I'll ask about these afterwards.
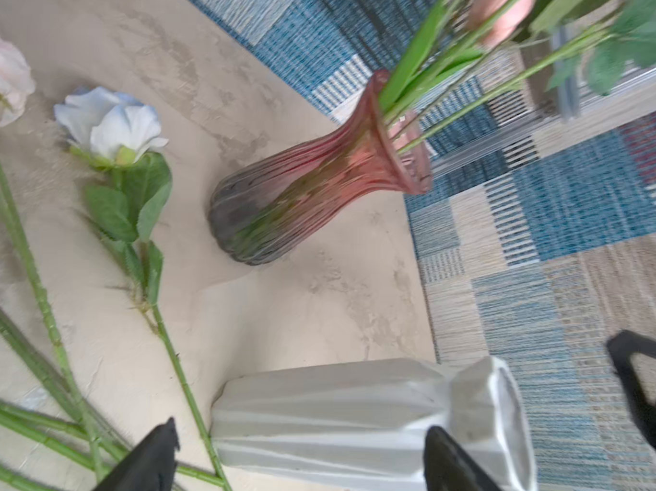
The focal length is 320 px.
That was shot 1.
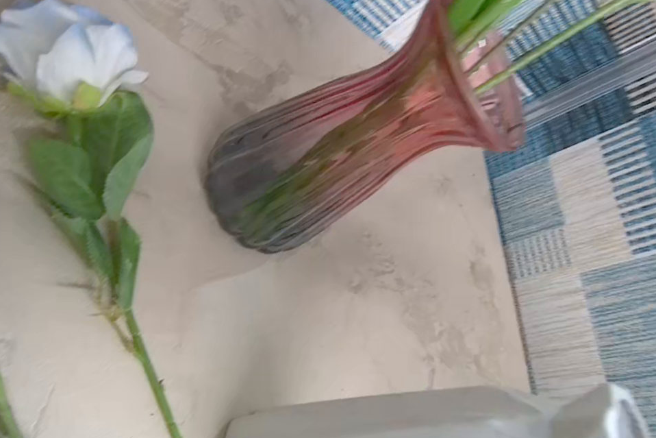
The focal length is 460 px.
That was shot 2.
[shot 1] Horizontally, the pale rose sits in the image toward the left.
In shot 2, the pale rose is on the left.
